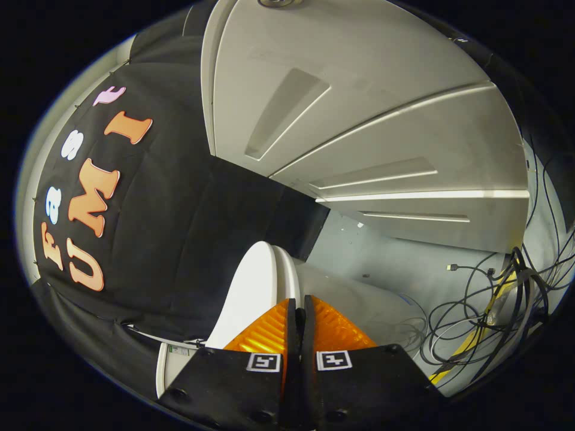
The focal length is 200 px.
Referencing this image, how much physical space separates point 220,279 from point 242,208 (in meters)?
0.49

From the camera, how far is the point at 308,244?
1.12 meters

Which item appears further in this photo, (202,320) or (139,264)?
(202,320)

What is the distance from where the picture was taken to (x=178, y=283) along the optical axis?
926mm

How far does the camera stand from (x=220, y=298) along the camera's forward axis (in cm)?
107.4

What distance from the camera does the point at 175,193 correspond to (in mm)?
791

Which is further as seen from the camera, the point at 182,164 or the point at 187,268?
the point at 187,268

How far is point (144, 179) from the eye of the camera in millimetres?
714

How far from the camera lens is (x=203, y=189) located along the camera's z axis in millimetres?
839

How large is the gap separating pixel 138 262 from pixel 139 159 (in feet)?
1.95

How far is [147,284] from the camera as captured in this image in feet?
2.78

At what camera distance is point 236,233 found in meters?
0.96

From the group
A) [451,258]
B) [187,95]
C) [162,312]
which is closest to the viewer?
[451,258]

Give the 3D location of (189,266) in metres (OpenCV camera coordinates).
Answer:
(-0.524, 0.303, 0.918)

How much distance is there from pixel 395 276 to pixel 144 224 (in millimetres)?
1053

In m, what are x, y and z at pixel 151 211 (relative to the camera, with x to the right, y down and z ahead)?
(-0.640, -0.032, 0.766)

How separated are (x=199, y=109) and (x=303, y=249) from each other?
1022 mm

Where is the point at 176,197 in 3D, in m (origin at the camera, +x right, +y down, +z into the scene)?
(-0.508, -0.100, 0.799)

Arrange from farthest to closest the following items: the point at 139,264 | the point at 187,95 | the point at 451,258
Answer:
the point at 139,264
the point at 187,95
the point at 451,258

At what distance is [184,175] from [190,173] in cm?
2.7

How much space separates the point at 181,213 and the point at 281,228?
522 millimetres

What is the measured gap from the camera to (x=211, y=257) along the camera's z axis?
94.8 cm
